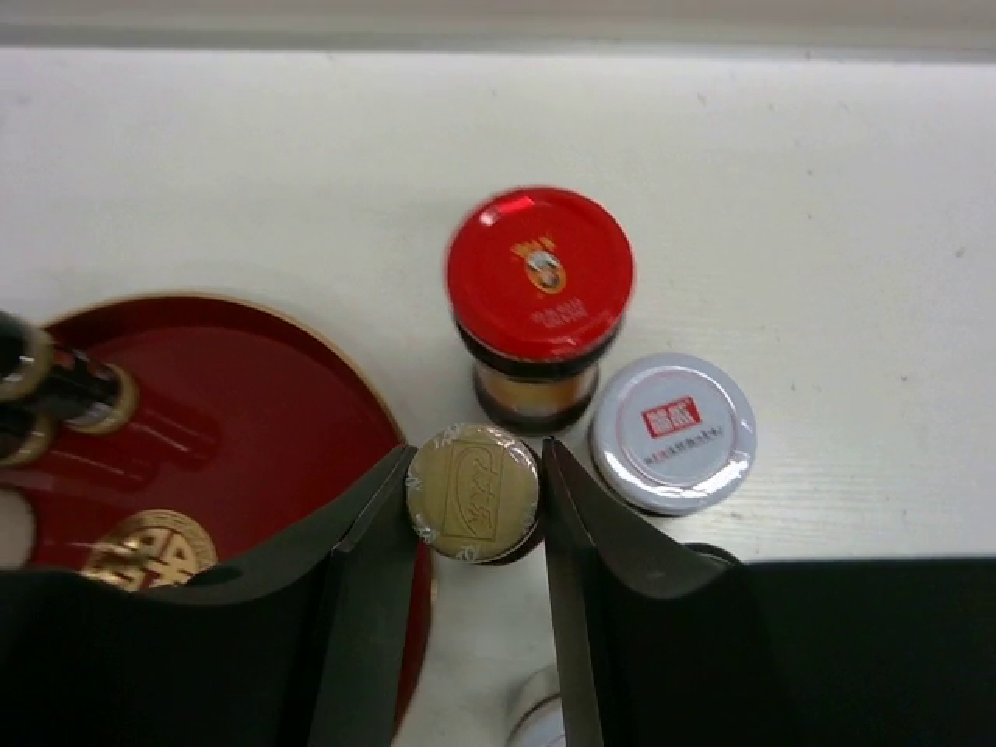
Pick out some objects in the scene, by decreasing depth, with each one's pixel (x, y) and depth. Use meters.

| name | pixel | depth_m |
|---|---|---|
| round red tray | [282, 422] | 0.333 |
| jar with white lid | [673, 434] | 0.232 |
| jar with red lid | [540, 279] | 0.210 |

